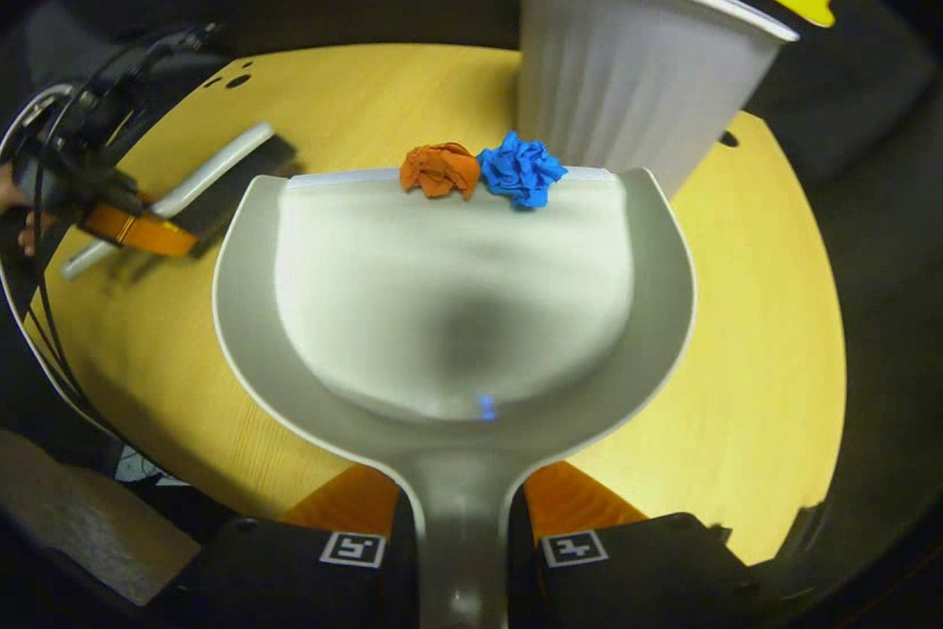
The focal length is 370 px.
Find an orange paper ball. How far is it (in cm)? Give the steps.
Pixel: (439, 169)
Opposite edges: (399, 169), (480, 172)
Size in pixels = √((480 - 399)² + (172 - 169)²) = 81 px
Real size ≈ 4.0 cm
Distance = focal length · real size / size in pixels = 370 · 4.0 / 81 = 18.3 cm
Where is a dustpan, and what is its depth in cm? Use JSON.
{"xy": [459, 320], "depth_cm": 16.6}
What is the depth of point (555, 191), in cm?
17.9
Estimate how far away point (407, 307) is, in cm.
16.9
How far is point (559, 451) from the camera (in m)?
0.109
